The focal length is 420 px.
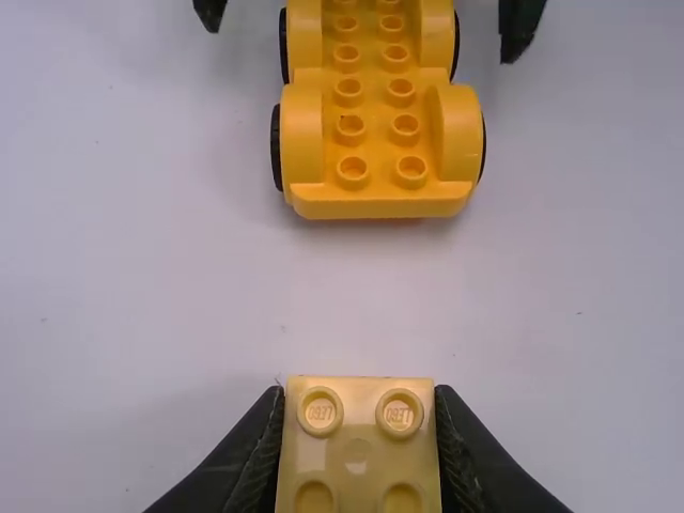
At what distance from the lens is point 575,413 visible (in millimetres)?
108

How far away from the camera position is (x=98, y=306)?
0.117m

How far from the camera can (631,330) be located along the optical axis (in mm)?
119

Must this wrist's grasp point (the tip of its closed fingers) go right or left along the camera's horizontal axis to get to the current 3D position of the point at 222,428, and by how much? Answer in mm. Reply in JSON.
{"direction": "left", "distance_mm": 33}

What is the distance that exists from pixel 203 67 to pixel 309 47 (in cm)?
5.6

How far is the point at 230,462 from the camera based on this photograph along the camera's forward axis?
0.202 feet

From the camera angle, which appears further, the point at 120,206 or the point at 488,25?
the point at 488,25

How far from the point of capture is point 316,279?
0.124m

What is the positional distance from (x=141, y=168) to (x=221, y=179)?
0.028 m

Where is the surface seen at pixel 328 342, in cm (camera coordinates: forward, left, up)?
(11.5, 0.6, -2.3)

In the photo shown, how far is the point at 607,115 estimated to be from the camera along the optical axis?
15.9cm

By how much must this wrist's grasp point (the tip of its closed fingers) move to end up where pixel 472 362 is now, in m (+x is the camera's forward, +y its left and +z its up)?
(0.019, -0.033, 0.007)

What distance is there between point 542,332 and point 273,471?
0.267 ft

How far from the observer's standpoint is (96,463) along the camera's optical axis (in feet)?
0.325

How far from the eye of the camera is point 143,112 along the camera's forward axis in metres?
0.152

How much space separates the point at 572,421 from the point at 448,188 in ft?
0.227

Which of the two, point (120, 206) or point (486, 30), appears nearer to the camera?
point (120, 206)

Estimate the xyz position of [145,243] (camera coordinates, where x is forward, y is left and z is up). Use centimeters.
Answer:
(12.7, 6.3, 0.5)

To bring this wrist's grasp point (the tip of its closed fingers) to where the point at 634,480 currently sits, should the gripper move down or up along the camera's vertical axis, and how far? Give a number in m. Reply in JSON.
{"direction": "down", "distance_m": 0.019}

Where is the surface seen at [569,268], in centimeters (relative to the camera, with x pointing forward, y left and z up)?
(12.8, -6.7, -0.3)

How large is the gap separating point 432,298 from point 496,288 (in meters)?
0.020

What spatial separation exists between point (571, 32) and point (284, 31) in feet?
0.426

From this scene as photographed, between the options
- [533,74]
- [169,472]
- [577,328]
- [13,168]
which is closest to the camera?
[169,472]

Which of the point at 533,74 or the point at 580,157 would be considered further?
the point at 533,74

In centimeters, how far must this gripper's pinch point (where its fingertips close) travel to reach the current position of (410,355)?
2.6

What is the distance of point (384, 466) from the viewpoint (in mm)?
81

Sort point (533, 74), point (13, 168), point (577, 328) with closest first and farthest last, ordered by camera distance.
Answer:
point (577, 328) → point (13, 168) → point (533, 74)
